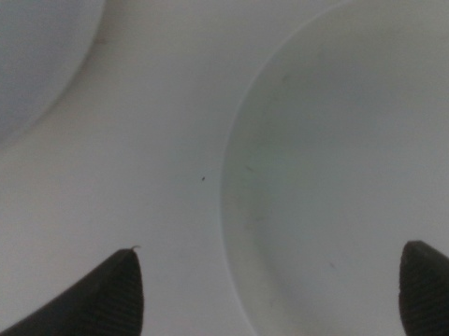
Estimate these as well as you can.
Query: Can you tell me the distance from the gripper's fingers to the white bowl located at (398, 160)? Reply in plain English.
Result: It measures 0.096 meters.
